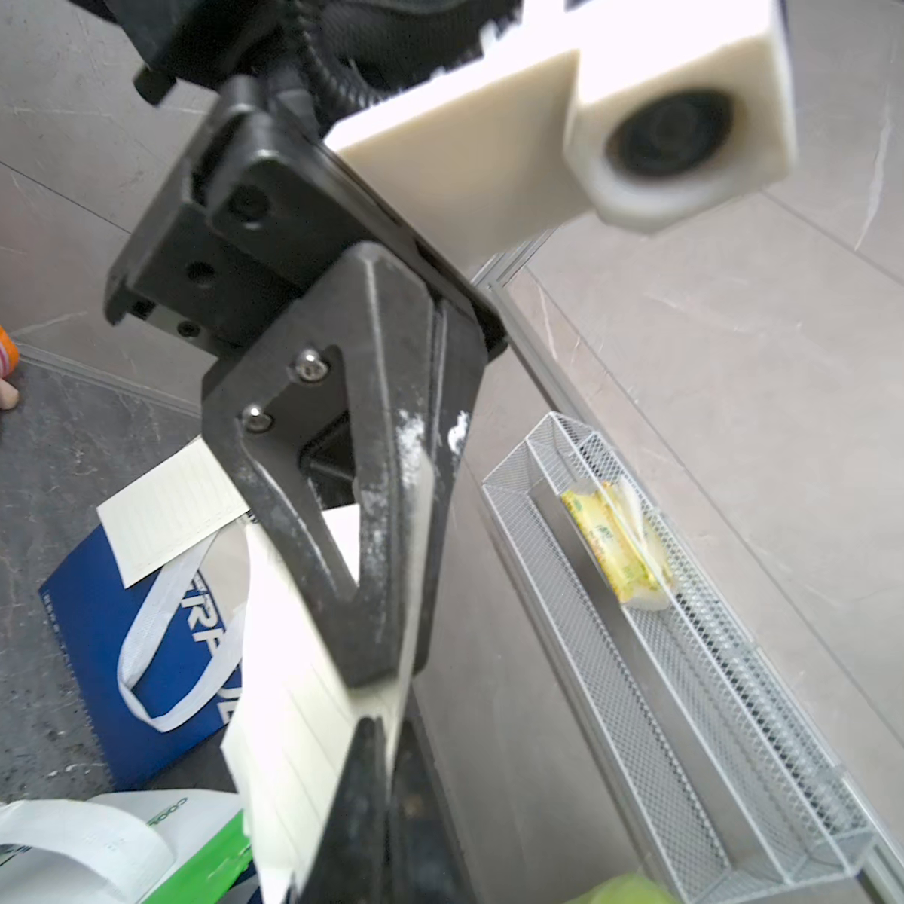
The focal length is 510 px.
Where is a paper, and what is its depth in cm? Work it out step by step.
Position in the image: (181, 500)
Edge pixels: (140, 476), (187, 548)
Span in pixels = √((187 - 140)² + (548 - 476)²) = 86 px
Actual span ≈ 7.0 cm
Distance from the camera = focal length · actual span / span in pixels = 510 · 7.0 / 86 = 41.5 cm
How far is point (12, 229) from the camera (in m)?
0.622
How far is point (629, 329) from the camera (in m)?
0.690
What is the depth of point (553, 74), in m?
0.086
